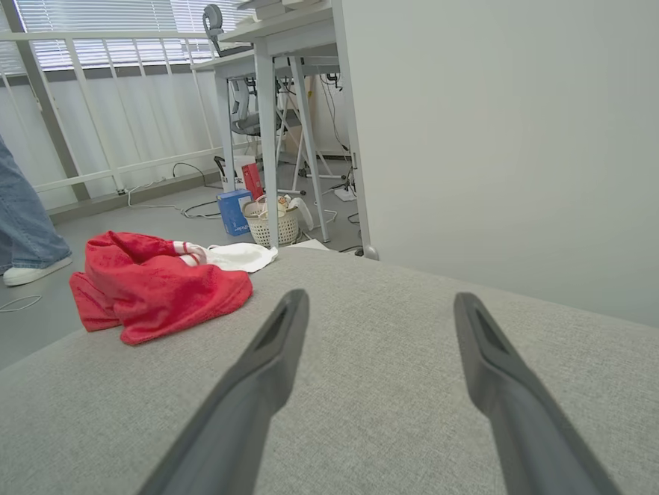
(1) Find the distance between the garment at column 152, row 287 and the camera. (Unit: centimetres) A rough figure will do. Say it as you would aloud.
Solution: Thirty-four centimetres.
(2) With the gripper opened to 27 centimetres, will the garment at column 152, row 287 fit between the fingers? Reply YES or NO.
Solution: YES.
